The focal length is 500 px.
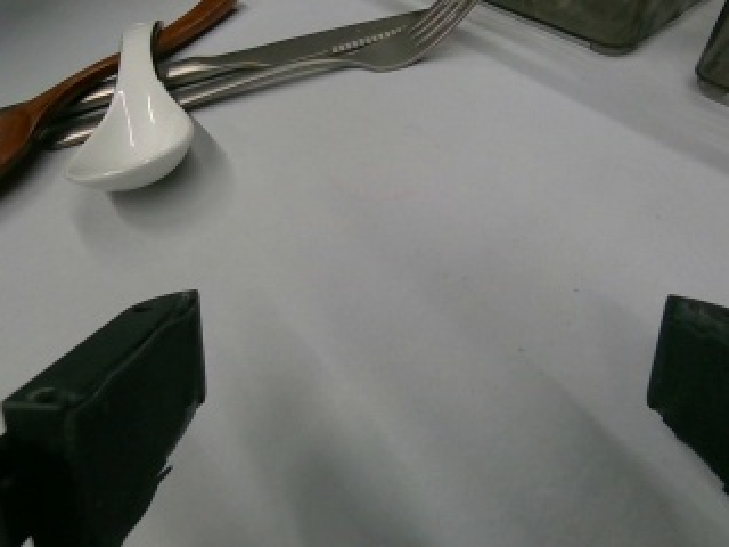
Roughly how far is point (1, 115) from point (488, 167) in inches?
7.25

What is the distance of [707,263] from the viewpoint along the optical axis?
0.419ft

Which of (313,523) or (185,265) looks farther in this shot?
(185,265)

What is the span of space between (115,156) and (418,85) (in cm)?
11.4

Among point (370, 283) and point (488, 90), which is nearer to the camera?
point (370, 283)

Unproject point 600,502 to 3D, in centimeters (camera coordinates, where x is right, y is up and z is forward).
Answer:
(4.7, -4.6, 9.8)

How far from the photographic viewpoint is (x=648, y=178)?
0.486 ft

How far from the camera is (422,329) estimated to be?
12.8 centimetres

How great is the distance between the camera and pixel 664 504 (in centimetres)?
9.6

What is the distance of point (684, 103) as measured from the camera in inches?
6.56

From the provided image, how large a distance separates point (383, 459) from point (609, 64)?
16.8cm

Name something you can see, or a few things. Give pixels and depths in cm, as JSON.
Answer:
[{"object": "fork", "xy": [395, 44], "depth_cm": 20.8}, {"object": "white ceramic spoon", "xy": [133, 126], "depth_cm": 18.2}]

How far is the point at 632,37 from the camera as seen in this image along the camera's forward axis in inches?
7.19

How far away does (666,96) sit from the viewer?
17.0 centimetres

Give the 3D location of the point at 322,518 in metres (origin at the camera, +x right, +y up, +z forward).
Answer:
(-0.009, -0.052, 0.104)

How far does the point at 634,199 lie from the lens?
0.144 m

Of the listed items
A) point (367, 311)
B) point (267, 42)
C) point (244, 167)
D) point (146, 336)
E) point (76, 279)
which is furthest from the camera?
point (267, 42)

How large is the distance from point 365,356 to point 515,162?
8.3cm
